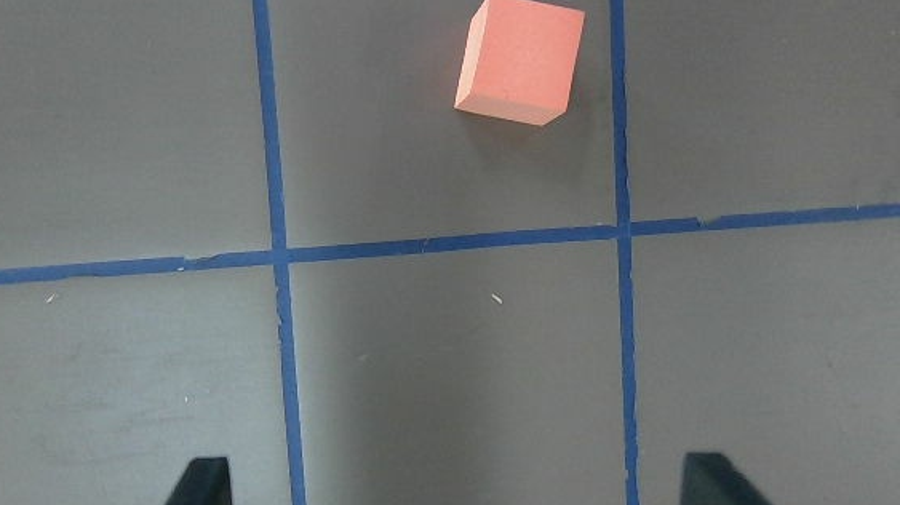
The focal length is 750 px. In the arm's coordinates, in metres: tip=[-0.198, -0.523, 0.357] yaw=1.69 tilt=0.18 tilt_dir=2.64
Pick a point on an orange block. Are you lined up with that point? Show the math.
Orange block: pixel (521, 42)
Where the gripper would land: (376, 313)
Gap right in the picture ~ 0.086 m
Gap up in the picture ~ 0.167 m
Picture right, in the arm's axes = (cos(yaw), sin(yaw)) = (cos(1.69), sin(1.69)) = (-0.119, 0.993)
Picture up, in the arm's axes = (-sin(yaw), cos(yaw)) = (-0.993, -0.119)
Move = gap right * picture right + gap up * picture up = 0.086 * (-0.119, 0.993) + 0.167 * (-0.993, -0.119) = (-0.176, 0.066) m
Target = tip + move = (-0.198, -0.523) + (-0.176, 0.066) = (-0.374, -0.457) m
Distance to move = sqrt((-0.176)**2 + 0.066**2) = 0.188 m
Lined up (within 0.02 m)? 0.188 >= 0.02, so no
